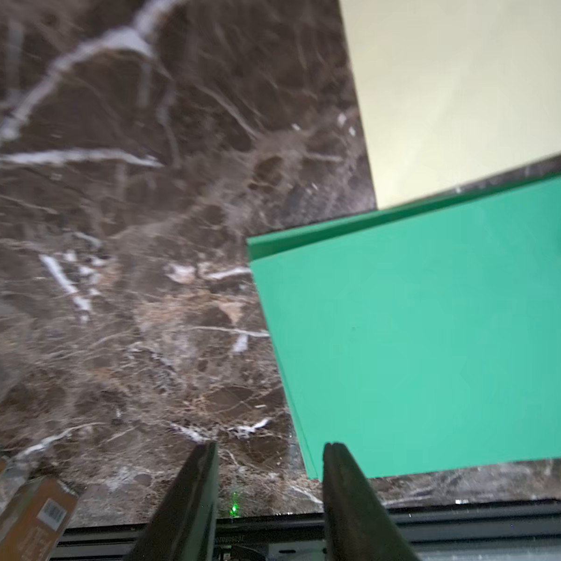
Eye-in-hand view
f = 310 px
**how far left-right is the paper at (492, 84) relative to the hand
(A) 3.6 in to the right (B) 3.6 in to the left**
A

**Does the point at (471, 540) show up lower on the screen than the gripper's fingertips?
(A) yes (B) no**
A

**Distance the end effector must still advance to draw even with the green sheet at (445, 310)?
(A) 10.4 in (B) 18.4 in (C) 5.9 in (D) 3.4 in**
D

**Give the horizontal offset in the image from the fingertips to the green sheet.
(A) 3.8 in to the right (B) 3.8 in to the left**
A

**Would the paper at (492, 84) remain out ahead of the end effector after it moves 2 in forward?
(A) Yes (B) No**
A

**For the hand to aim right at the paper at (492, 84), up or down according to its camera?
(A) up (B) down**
A

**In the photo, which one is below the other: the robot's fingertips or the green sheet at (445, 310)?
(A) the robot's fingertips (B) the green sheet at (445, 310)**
A

